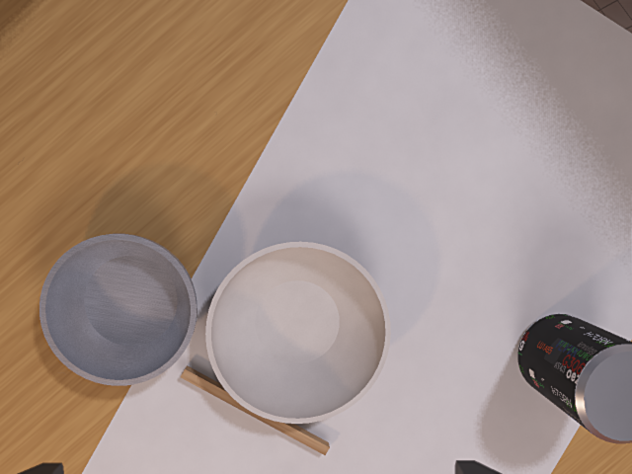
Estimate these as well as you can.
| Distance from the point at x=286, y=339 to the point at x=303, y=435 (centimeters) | 9 |
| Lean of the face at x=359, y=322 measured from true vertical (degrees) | 50 |
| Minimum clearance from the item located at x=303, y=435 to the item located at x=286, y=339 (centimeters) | 2 |
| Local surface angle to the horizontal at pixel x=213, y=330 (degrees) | 68 |
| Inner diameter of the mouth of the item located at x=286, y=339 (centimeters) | 14 |
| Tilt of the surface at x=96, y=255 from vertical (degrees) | 33 |
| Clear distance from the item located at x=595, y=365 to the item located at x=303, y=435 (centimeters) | 18 |
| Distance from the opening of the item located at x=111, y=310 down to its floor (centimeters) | 4 |
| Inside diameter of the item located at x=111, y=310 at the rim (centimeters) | 11 |
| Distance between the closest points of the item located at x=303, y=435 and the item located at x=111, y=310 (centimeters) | 2 |
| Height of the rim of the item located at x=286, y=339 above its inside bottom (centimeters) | 4 |
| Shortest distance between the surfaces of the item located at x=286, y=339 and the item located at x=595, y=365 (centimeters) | 12 |
